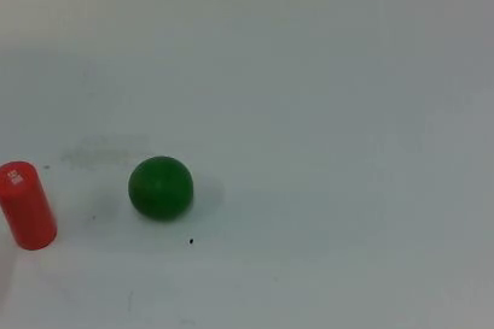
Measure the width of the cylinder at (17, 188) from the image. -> 2.8 centimeters
